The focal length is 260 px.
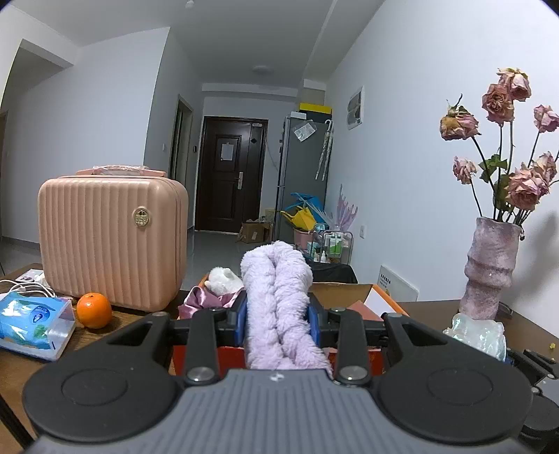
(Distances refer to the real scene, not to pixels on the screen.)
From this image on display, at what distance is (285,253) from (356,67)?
2.562 m

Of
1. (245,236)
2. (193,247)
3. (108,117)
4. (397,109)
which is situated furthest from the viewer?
(245,236)

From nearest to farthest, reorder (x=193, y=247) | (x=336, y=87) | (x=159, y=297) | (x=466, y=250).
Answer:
(x=159, y=297), (x=466, y=250), (x=336, y=87), (x=193, y=247)

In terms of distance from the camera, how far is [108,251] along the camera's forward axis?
37.5 cm

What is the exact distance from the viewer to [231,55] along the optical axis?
2917 millimetres

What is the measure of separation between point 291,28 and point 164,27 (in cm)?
143.9

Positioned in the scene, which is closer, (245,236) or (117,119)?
(117,119)

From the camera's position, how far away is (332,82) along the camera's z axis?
2.947 meters

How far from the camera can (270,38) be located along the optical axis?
243.1 centimetres

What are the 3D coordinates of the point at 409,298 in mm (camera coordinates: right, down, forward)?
(639, 313, 1132)

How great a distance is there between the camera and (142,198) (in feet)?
1.201

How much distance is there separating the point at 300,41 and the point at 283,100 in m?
1.895

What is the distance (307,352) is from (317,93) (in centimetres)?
391.5

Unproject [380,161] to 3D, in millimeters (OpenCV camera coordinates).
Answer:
(683, -481, 1612)

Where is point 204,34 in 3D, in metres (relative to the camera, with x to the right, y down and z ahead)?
(-0.875, -2.349, 2.320)

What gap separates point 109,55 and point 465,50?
131.56 inches

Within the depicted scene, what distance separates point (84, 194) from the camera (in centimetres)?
35.1

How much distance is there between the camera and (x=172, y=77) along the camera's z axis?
2596 mm

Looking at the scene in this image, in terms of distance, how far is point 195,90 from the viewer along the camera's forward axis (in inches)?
143.34

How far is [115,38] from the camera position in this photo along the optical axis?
6.506ft

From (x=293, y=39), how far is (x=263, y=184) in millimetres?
2706

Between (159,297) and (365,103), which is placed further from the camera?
(365,103)

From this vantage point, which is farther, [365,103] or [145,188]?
[365,103]
